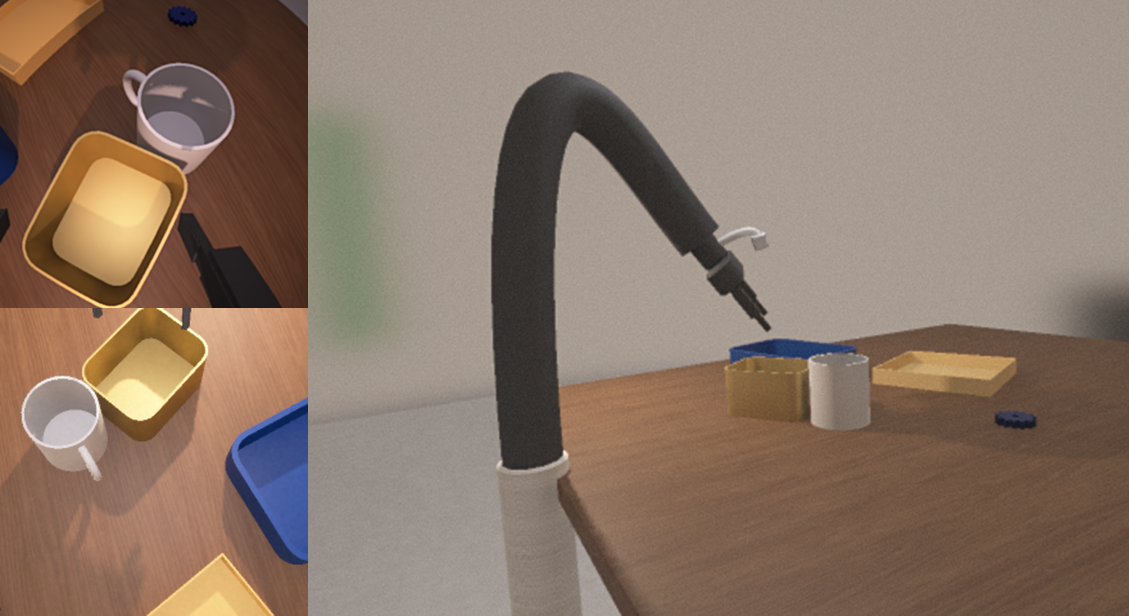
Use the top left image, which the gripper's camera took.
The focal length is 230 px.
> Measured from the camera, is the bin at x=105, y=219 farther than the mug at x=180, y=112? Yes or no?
No.
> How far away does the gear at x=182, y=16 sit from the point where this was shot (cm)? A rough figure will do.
Around 37 cm.
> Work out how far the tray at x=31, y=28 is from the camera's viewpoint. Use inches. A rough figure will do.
About 14 in from the camera.
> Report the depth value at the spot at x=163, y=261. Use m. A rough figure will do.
It's 0.25 m away.
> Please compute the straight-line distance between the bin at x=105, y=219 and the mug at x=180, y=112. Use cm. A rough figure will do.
Estimated: 17 cm.
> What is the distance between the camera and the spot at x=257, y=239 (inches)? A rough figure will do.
Somewhere near 11 in.
